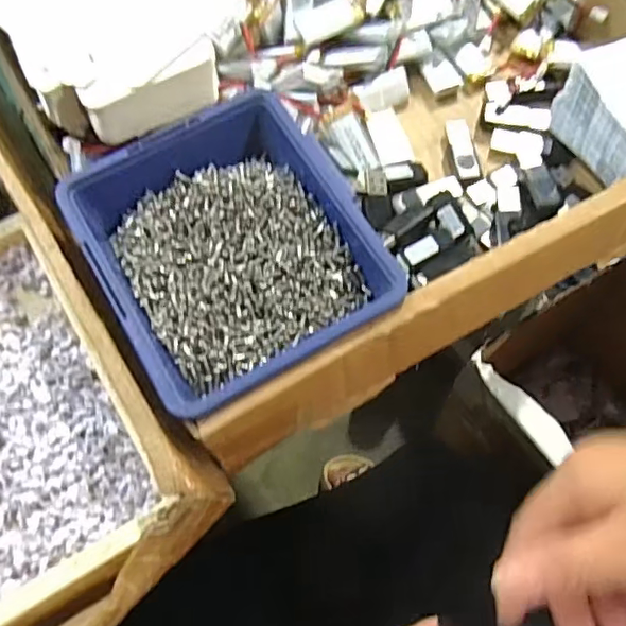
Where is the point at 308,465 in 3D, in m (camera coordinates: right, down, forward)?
(-0.007, 0.275, 1.049)

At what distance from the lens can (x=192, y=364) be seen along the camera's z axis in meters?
0.278

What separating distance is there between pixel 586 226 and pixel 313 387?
156mm

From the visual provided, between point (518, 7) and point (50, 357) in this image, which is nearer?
point (50, 357)

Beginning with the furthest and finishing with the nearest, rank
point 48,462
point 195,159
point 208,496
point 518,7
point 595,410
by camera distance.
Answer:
point 595,410 → point 518,7 → point 195,159 → point 48,462 → point 208,496

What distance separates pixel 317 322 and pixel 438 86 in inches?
7.76

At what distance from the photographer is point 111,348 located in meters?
0.274

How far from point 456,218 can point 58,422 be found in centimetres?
23.6

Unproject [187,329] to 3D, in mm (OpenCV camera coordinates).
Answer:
(-59, 9, 285)

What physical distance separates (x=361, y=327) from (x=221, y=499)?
105 mm

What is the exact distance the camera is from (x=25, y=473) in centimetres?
29.0

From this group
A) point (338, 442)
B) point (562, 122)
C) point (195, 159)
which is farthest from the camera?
point (338, 442)

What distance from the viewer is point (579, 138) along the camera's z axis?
34.8 cm

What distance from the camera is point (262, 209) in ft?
1.030

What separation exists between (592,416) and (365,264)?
31.40 inches

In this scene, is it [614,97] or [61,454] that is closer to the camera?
[61,454]

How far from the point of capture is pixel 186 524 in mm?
258

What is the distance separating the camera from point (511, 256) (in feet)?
0.925

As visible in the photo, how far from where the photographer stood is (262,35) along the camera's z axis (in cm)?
39.8

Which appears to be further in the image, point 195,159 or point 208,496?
point 195,159

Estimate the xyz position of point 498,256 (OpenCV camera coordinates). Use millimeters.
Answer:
(88, -26, 282)

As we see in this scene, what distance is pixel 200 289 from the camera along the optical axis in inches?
11.57

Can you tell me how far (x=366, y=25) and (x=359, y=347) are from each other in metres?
0.228
